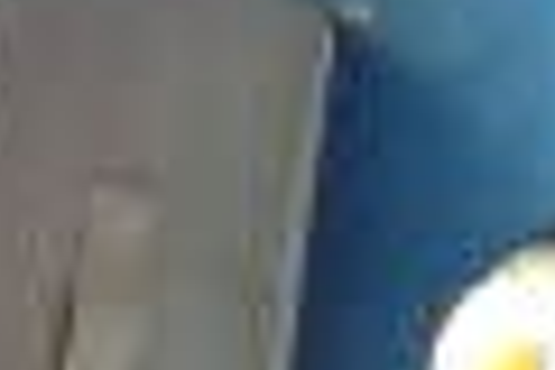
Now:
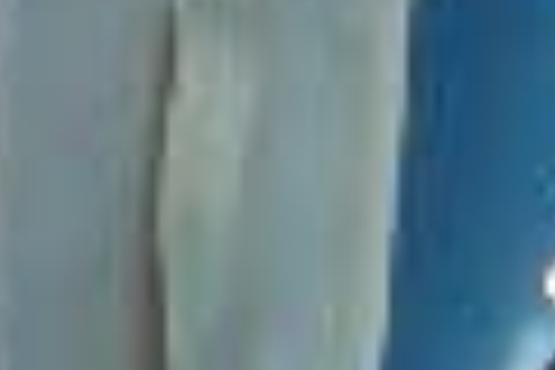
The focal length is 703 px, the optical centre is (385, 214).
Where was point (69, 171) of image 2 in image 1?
out of view
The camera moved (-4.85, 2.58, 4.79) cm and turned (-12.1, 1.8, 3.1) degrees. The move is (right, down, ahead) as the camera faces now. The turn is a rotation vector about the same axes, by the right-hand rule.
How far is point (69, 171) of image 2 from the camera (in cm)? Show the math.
Same point in image 1: out of view, so can't triangulate
Depth by eye ≈ 11.2 cm
